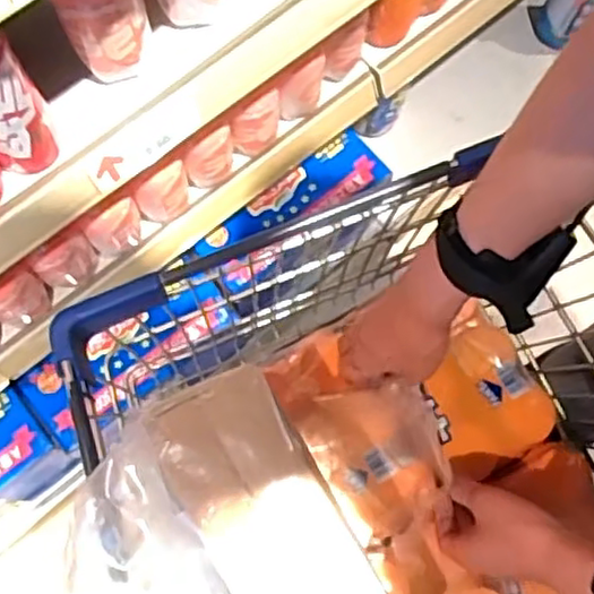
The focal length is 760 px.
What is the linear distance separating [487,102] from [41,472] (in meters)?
0.909

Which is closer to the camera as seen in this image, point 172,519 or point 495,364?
point 172,519

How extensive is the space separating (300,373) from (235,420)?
11.26 inches

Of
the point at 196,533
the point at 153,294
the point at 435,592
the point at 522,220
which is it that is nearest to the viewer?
the point at 196,533

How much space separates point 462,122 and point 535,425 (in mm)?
722

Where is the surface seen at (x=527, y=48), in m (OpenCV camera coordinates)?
(0.398, -0.429, 1.335)

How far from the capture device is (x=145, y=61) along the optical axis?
64.3 centimetres

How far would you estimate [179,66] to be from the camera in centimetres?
64.3

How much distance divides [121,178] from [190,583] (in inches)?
14.69

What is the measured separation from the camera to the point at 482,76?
1.273 meters

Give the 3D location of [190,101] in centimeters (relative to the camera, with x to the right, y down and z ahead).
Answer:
(-9.1, -16.6, 65.3)

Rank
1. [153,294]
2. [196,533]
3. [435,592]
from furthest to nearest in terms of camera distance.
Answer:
[435,592] > [153,294] > [196,533]

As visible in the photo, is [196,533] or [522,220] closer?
[196,533]

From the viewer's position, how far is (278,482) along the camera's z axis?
40.4 cm

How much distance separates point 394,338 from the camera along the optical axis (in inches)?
22.84

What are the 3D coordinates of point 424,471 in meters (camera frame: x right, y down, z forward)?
(0.117, 0.159, 0.695)

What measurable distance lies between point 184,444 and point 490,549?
28.7cm

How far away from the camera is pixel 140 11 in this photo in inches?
22.82

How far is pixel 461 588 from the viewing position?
67.8 cm

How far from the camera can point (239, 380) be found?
0.421 m

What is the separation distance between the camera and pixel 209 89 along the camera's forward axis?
66.1 centimetres

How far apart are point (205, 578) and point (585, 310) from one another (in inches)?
30.73

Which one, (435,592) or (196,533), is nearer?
(196,533)
